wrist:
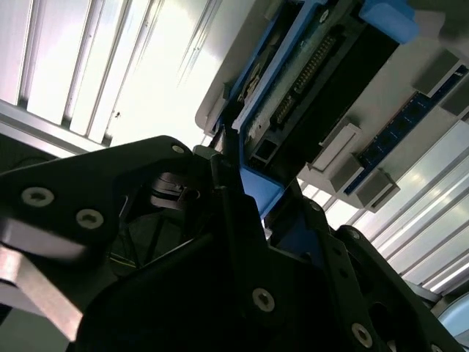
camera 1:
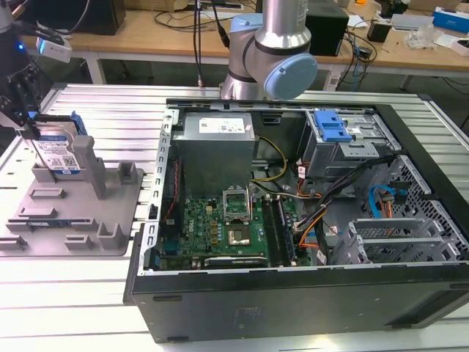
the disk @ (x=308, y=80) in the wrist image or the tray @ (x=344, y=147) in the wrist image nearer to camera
The disk
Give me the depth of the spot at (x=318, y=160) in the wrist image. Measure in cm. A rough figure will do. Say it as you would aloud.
Twenty-seven centimetres
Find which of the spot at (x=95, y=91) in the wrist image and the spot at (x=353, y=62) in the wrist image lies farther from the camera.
The spot at (x=95, y=91) in the wrist image
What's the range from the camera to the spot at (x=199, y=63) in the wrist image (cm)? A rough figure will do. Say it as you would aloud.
Twenty-four centimetres
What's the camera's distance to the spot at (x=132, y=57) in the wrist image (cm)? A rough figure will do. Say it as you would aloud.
Twenty-four centimetres
